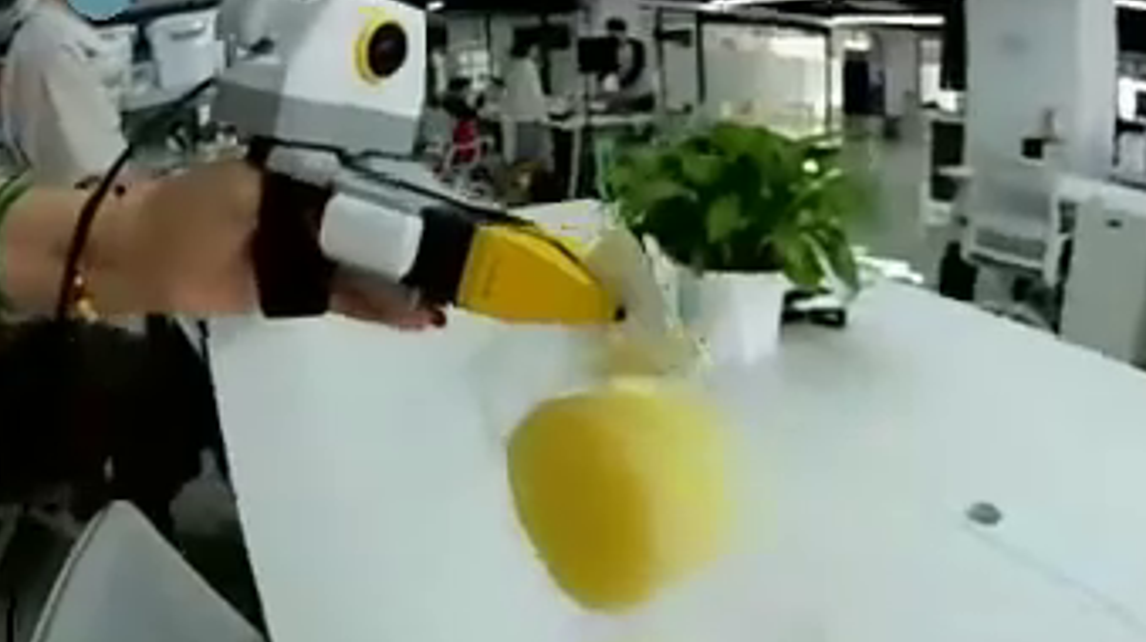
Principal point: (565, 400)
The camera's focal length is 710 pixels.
Input: how far is the potted plant from the camera along each axis (x right, y up, z backward)? give three numbers in cm.
Output: (22.2, 21.2, -83.7)
